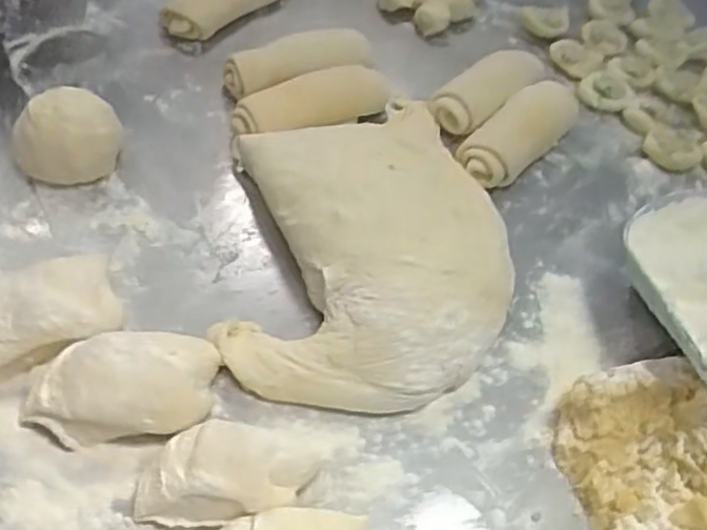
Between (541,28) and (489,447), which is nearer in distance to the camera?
(489,447)

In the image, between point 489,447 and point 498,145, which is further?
point 498,145

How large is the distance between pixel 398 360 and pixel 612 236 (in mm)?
243

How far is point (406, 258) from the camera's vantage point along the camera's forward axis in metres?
0.501

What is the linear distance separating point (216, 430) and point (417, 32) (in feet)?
1.604

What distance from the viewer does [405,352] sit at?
0.482m

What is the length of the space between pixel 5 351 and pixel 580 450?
0.390m

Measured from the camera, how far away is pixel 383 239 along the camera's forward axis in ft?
1.654

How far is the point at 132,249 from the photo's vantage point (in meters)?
0.567

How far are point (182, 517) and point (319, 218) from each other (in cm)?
22.8

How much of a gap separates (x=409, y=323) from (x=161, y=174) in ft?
0.938

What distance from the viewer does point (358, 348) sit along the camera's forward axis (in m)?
0.484

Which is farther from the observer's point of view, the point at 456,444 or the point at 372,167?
the point at 372,167

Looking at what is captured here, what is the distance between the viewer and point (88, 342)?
474 millimetres

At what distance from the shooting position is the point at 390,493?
1.533 feet

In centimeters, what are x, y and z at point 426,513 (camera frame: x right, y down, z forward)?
(4.8, 16.2, 46.1)

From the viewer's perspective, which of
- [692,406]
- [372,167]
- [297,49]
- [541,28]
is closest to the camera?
[692,406]

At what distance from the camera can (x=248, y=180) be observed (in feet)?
2.082

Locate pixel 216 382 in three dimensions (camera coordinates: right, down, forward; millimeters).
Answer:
(-97, 83, 501)

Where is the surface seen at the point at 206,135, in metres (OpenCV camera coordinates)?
(-0.140, -0.124, 0.676)

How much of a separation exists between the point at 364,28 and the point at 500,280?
37.8 centimetres

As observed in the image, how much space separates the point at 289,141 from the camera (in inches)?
23.23

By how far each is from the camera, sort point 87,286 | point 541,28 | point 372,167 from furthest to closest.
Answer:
point 541,28 > point 372,167 > point 87,286
